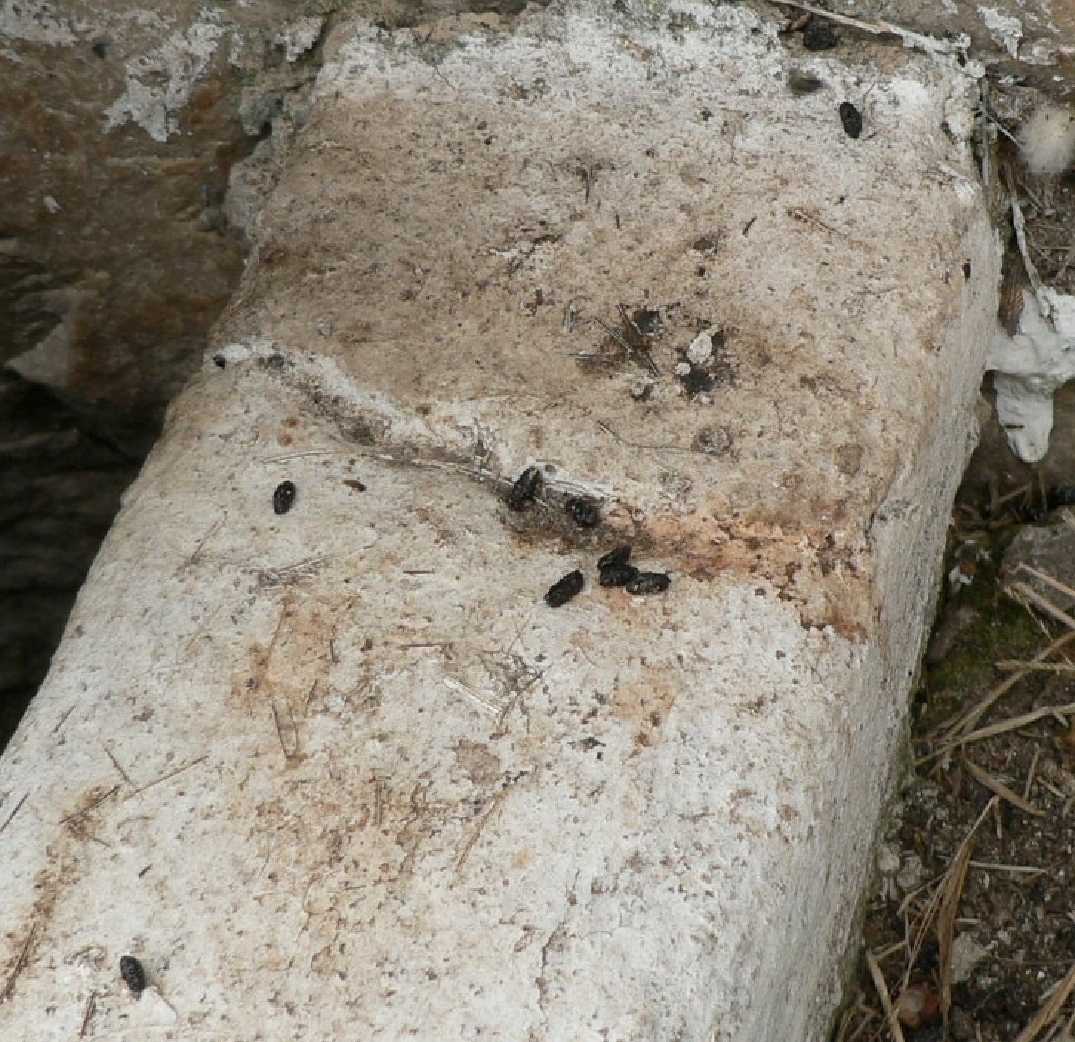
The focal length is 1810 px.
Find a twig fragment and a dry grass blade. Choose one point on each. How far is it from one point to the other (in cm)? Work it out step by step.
Twig fragment: at (1000, 788), depth ≈ 48.3 cm
Dry grass blade: at (946, 909), depth ≈ 46.9 cm
Offset across the image ≈ 3.4 cm
Depth offset = 48.3 - 46.9 = 1.4 cm
Distance = sqrt(offset across the image^2 + depth offset^2) = sqrt(3.4^2 + 1.4^2) = 3.7 cm
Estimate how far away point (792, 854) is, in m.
0.38
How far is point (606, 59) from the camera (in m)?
0.46
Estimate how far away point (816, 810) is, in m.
0.38
